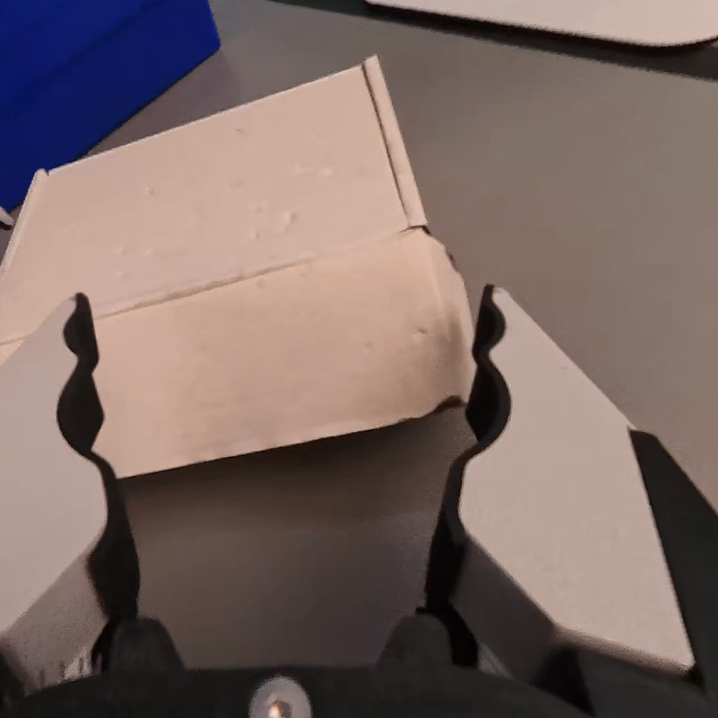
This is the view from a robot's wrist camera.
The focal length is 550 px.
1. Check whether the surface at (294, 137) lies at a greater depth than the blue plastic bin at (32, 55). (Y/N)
N.
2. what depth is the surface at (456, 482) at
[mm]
Around 82 millimetres.
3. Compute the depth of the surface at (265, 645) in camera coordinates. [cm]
Estimated at 15.5 centimetres.
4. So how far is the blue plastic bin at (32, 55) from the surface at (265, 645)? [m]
Around 0.319 metres, point to point.
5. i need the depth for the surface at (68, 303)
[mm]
It's 112 millimetres away.
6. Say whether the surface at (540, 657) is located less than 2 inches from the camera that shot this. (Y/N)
N.
